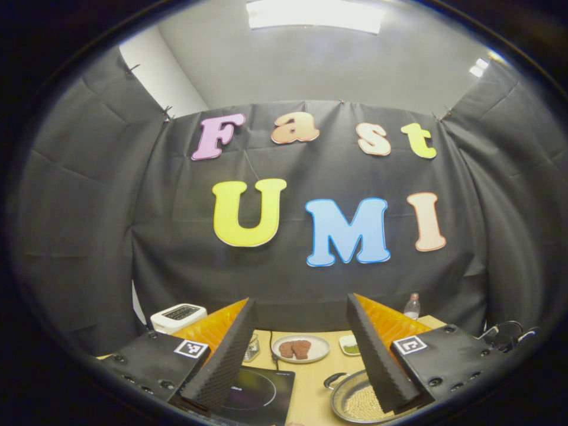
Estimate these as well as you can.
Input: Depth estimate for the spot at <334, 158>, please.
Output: 86.8 centimetres.
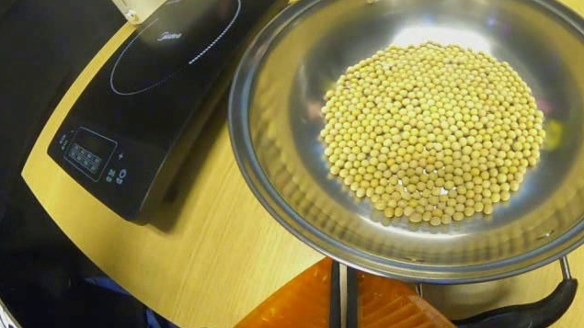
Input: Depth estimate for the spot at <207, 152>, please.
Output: 27.8 centimetres.
